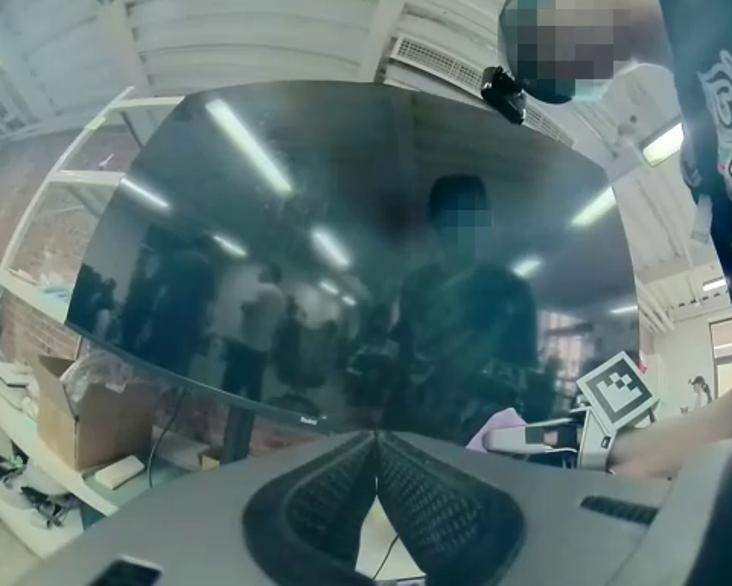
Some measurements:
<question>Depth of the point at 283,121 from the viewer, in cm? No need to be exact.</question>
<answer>45 centimeters</answer>
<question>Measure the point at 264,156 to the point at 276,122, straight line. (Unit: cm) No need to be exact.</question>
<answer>10 centimeters</answer>
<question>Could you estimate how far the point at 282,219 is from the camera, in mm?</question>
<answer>420 millimeters</answer>
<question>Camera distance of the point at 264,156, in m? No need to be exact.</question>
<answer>0.43 meters</answer>
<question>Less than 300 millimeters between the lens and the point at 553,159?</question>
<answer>no</answer>
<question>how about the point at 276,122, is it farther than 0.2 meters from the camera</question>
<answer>yes</answer>
